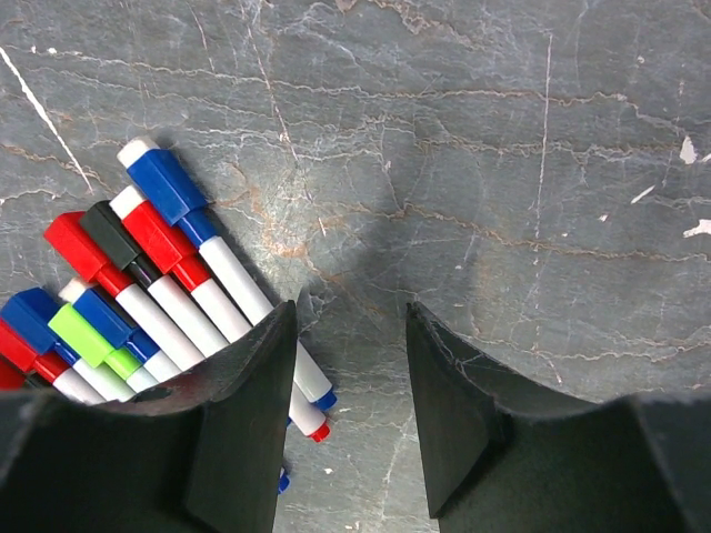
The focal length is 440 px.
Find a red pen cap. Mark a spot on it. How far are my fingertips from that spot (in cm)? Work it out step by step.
Where the fingertips would meet: pixel (350, 317), depth: about 14.9 cm
Red pen cap: pixel (64, 233), depth: about 15.0 cm
Forward = object depth - fingertip depth = 15.0 - 14.9 = 0.1 cm
Right of the fingertips: about -10.0 cm
Down from the fingertips: about -2.9 cm
Distance = sqrt(forward^2 + right^2 + down^2) = sqrt(0.1^2 + (-10.0)^2 + (-2.9)^2) = 10.4 cm
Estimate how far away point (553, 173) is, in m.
0.14
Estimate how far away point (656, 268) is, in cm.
13.9
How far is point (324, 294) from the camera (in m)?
0.16
